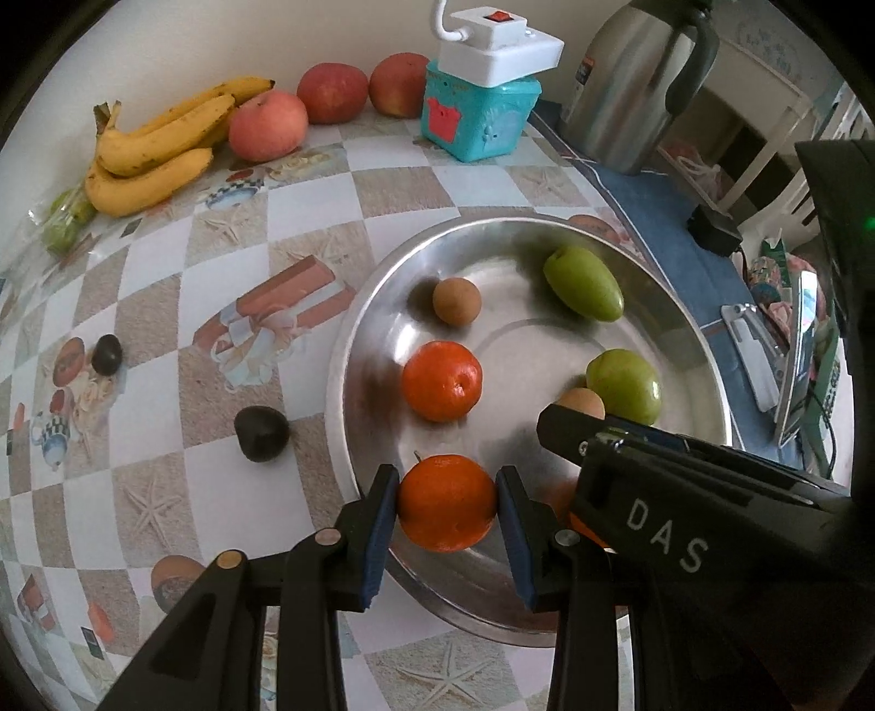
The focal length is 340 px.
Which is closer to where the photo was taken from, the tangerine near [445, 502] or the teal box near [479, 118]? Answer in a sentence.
The nearer one is the tangerine.
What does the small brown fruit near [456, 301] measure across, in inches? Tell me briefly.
About 1.0 inches.
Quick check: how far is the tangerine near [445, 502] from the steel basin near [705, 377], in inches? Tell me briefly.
Straight line: 7.6 inches.
